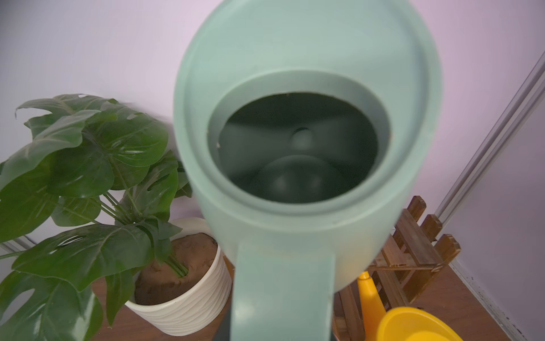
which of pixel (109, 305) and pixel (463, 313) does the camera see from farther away Pixel (463, 313)
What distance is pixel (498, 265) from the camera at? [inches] About 18.6 inches
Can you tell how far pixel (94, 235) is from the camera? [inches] About 8.9 inches
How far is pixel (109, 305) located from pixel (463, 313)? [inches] About 29.0 inches
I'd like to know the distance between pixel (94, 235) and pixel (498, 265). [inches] About 32.3 inches
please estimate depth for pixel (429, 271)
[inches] About 11.1 inches
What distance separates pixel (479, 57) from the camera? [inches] About 13.8 inches
